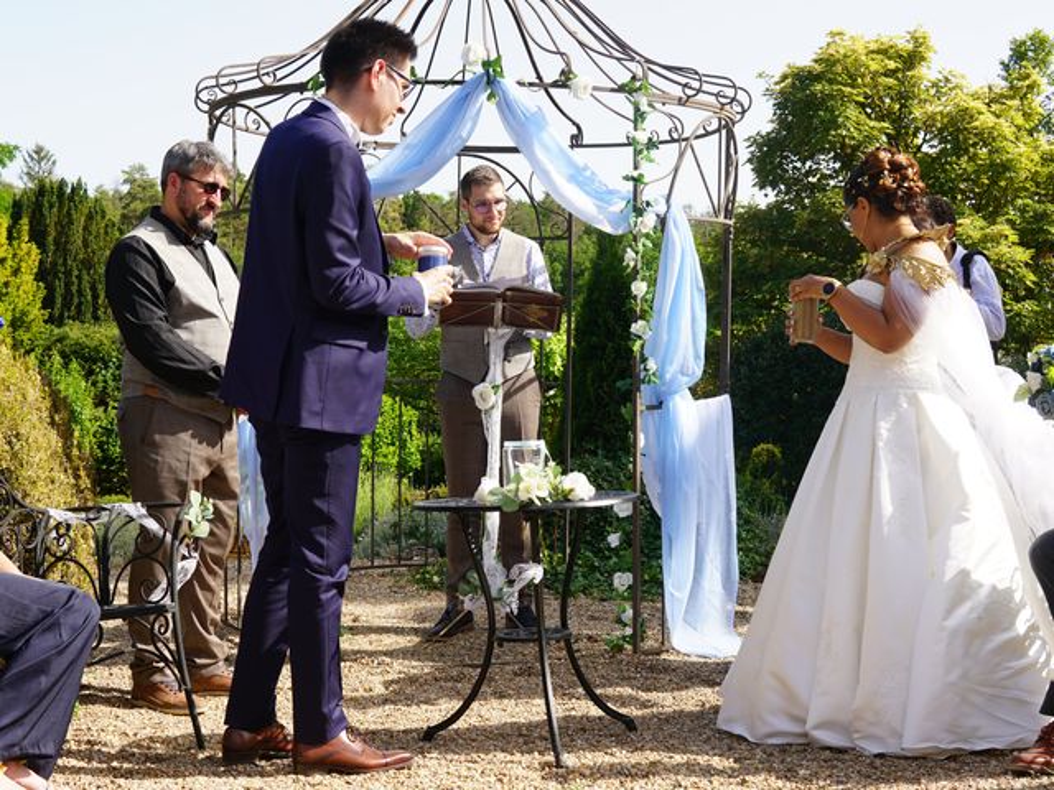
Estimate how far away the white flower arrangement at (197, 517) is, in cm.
437.9
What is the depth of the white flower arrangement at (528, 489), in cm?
394.9
